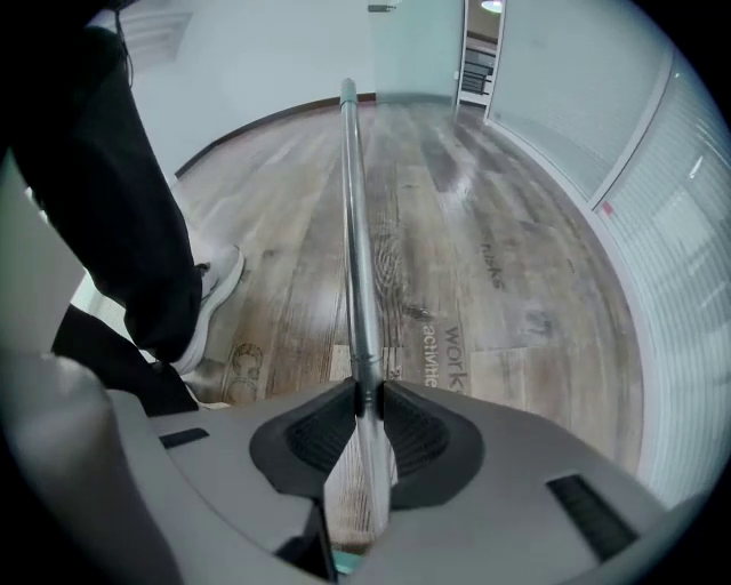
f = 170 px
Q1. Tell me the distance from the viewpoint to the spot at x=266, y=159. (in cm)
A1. Roughly 57.3 cm from the viewpoint.

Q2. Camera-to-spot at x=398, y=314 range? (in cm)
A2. Somewhere near 22.7 cm.

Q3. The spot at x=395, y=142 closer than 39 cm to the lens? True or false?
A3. False.

